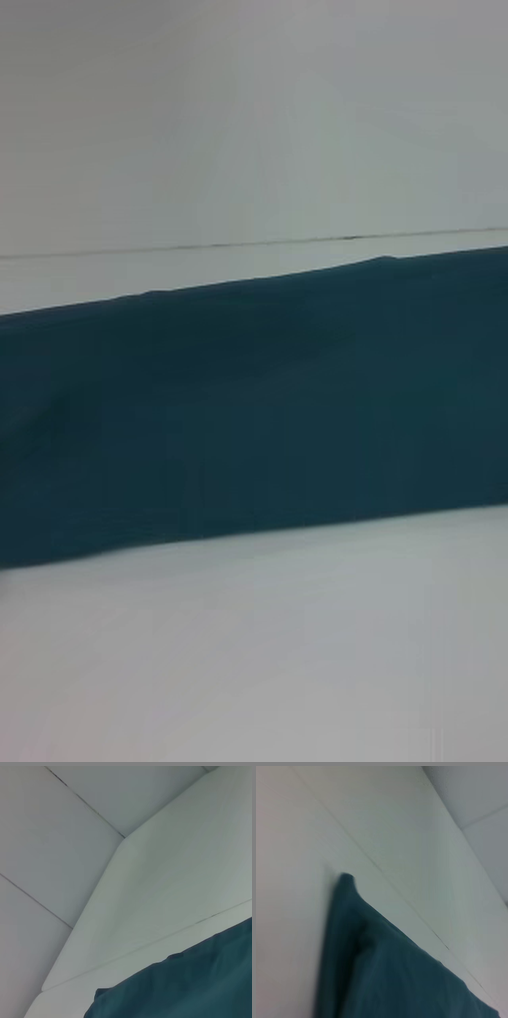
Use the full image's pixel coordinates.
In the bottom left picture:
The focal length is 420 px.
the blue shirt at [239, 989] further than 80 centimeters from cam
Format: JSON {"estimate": false}
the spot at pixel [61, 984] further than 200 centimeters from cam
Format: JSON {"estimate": false}
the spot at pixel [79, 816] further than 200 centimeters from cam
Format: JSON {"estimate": false}
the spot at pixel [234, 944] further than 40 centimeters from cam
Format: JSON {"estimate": true}
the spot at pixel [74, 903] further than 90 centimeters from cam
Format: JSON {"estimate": true}
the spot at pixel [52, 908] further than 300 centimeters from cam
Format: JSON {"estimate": false}
